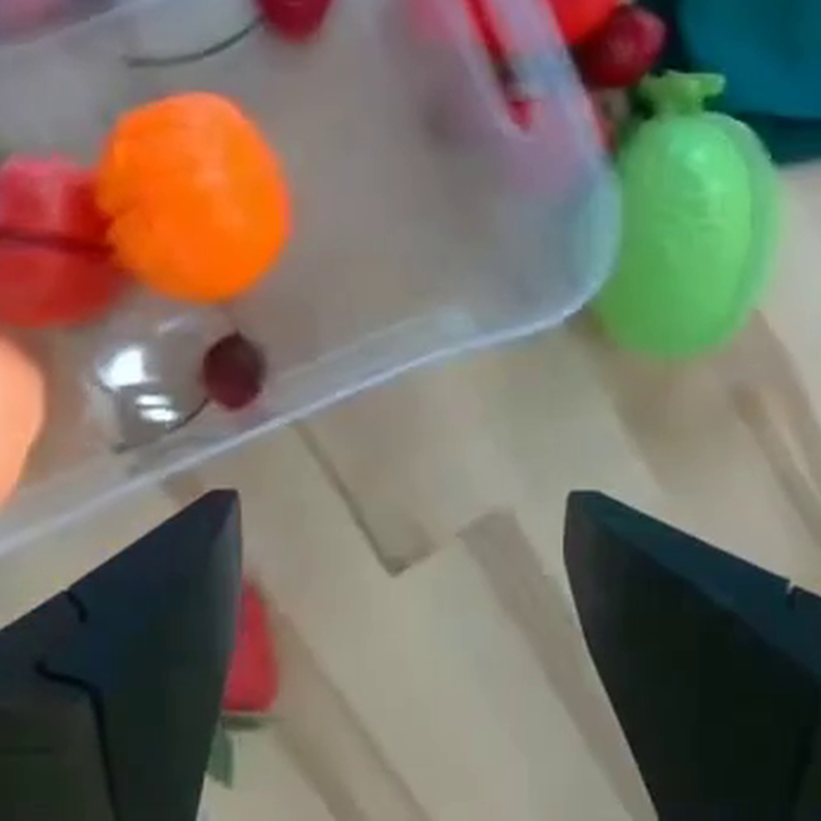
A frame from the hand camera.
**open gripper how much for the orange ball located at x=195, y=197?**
Approximately 4.5 centimetres

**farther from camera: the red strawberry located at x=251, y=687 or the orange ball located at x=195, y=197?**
The red strawberry

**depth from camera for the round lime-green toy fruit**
Approximately 20.2 centimetres

